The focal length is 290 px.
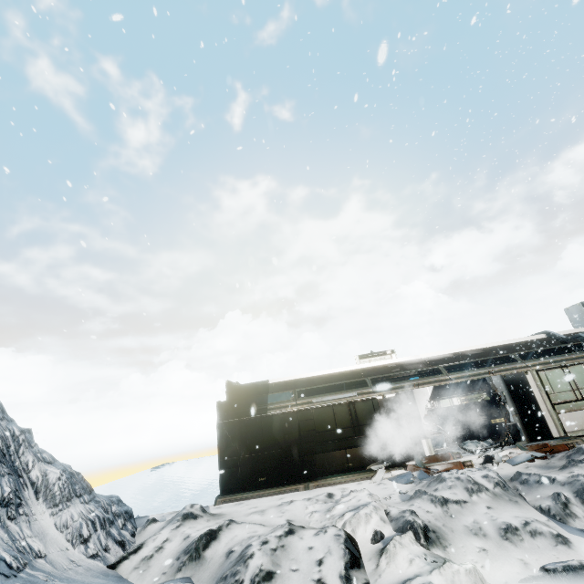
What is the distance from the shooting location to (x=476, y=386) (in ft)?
67.5

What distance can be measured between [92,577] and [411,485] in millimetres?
9194

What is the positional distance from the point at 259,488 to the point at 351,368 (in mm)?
7593

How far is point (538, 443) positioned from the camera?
1122 centimetres

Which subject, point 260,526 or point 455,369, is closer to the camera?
point 260,526

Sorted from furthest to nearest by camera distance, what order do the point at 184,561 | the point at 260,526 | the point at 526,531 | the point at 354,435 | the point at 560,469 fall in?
the point at 354,435, the point at 560,469, the point at 260,526, the point at 184,561, the point at 526,531

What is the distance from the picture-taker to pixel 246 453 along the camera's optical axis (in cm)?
1243

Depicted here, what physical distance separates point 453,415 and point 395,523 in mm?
15583

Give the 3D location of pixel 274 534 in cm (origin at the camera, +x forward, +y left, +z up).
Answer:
(716, 44, -594)

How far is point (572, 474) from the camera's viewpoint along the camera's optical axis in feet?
27.3

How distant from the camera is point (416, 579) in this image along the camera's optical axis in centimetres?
555

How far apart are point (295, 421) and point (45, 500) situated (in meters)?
8.38

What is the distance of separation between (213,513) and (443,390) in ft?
56.1

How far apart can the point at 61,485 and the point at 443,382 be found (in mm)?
14389

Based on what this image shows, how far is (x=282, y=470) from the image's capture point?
39.7 feet

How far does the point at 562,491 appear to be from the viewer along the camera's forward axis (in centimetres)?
777

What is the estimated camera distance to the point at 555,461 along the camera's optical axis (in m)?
9.80

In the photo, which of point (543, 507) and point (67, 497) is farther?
point (67, 497)

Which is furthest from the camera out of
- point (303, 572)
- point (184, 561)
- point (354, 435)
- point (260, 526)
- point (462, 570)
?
point (354, 435)

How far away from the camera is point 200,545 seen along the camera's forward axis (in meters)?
7.52

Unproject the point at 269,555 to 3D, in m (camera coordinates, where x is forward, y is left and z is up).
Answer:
(6.58, 0.50, -5.93)

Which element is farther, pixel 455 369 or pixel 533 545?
pixel 455 369

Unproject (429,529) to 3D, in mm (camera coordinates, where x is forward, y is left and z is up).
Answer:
(6922, -3255, -5635)
